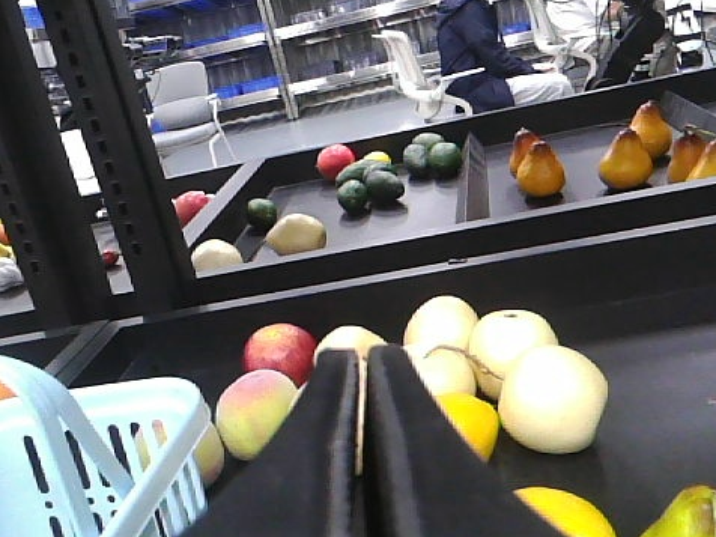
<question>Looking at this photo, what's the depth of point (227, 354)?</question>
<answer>34.3 inches</answer>
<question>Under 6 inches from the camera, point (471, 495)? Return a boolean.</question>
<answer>True</answer>
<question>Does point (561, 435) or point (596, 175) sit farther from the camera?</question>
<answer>Point (596, 175)</answer>
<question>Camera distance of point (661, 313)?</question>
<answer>29.7 inches</answer>
